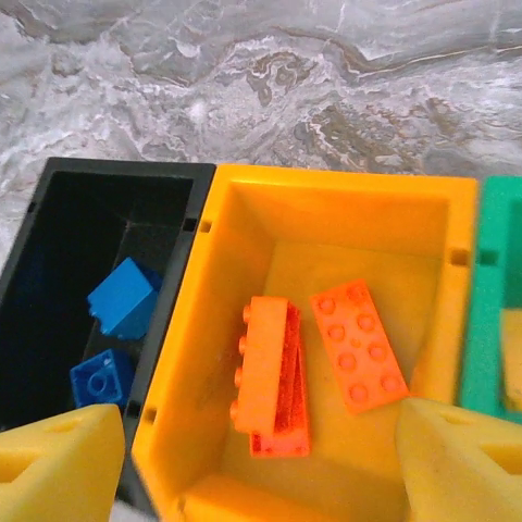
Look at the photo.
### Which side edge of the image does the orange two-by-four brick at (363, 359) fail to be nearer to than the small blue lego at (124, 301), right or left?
Left.

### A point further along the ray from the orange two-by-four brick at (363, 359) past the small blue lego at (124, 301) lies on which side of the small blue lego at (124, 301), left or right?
Left.

